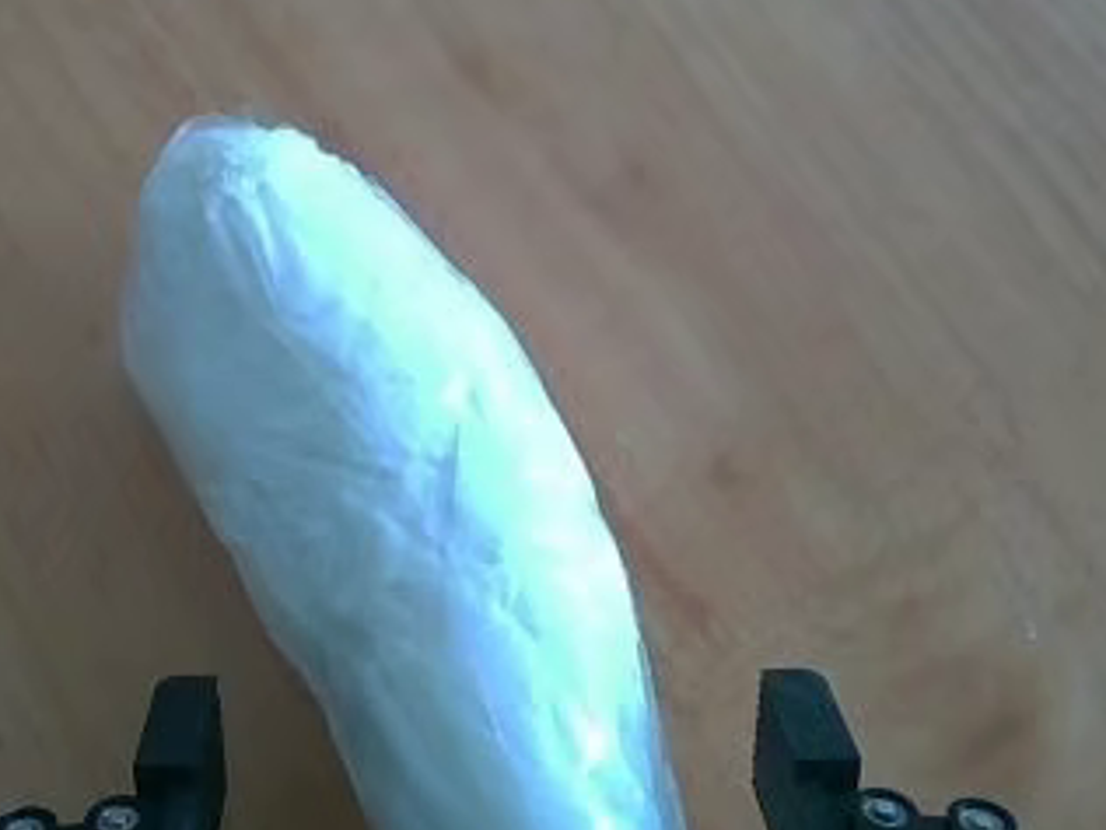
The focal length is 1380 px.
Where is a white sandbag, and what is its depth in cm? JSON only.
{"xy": [376, 453], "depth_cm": 16.0}
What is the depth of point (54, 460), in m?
0.207
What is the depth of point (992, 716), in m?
0.203
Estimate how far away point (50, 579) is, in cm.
20.0
